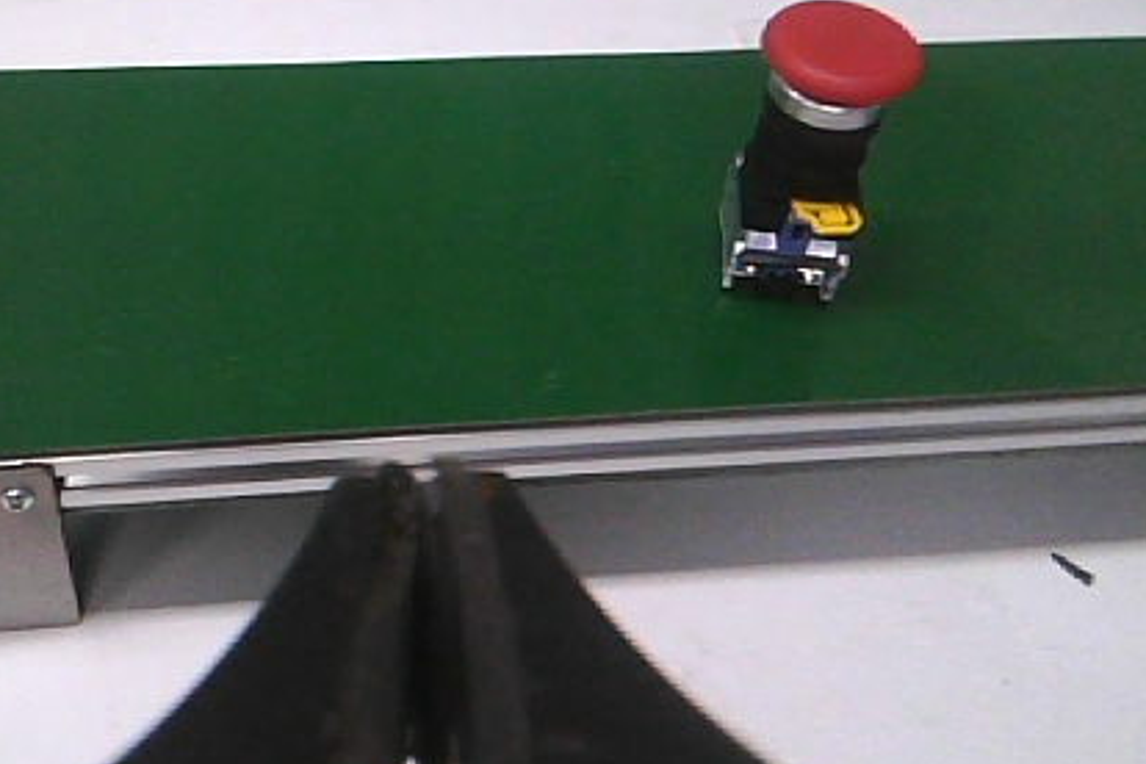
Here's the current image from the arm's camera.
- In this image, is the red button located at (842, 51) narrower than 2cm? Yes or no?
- no
